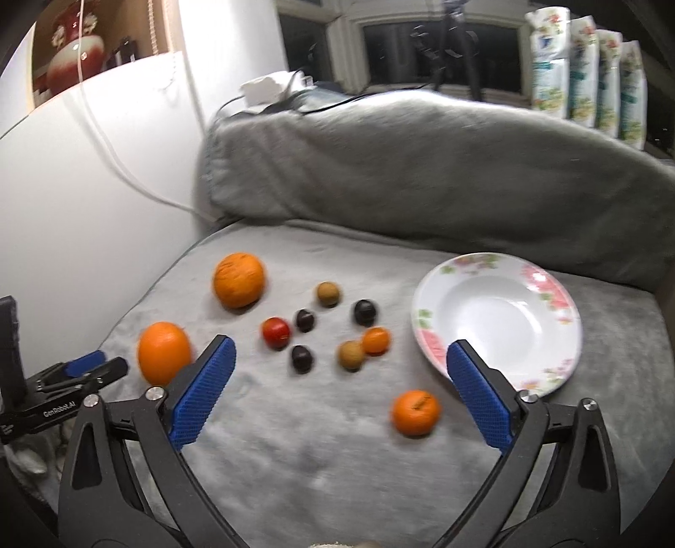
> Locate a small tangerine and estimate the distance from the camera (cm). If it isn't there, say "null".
[415, 412], 16.1 cm
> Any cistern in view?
nope
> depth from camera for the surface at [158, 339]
around 21.2 cm
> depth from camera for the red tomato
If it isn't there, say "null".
around 25.0 cm
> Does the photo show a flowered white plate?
yep
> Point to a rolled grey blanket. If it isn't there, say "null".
[422, 168]
